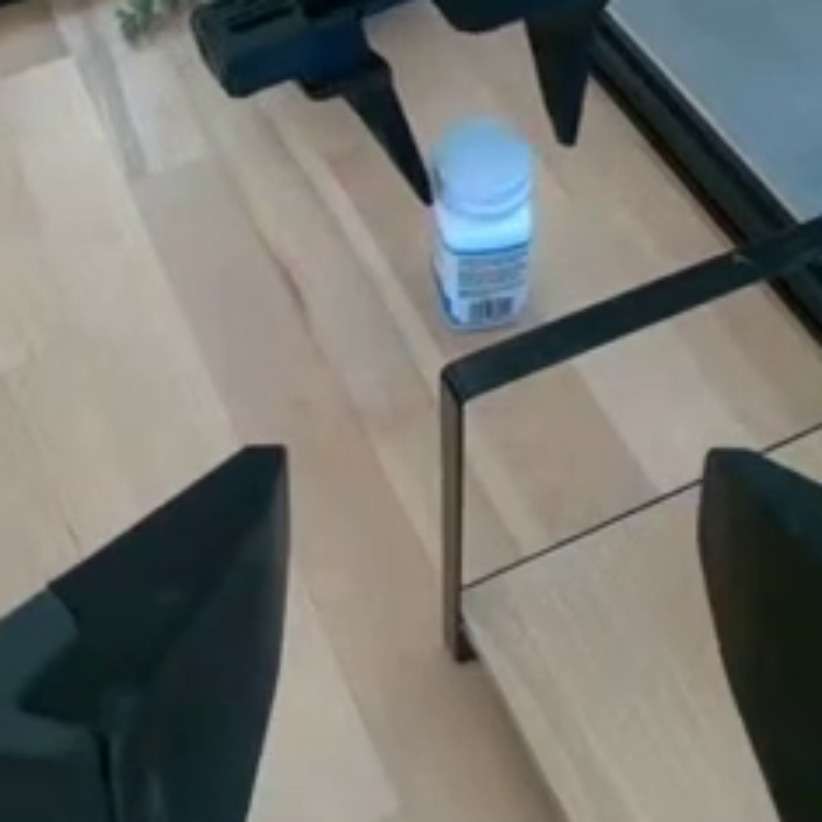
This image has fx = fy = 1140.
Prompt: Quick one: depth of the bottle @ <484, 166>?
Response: By my estimate, the bottle @ <484, 166> is 442 millimetres from the camera.

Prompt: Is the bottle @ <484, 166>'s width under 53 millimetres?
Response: yep

